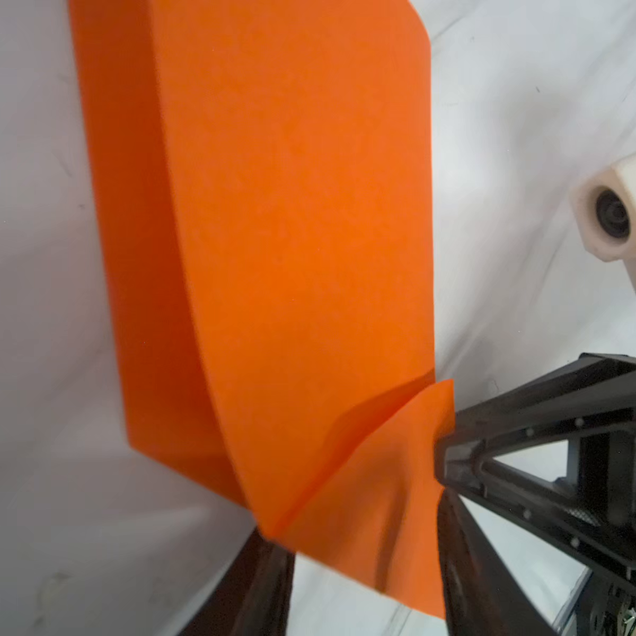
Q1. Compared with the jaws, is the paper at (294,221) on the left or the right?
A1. left

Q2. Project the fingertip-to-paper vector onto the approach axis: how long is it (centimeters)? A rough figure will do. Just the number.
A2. 2

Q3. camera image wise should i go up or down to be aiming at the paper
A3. up

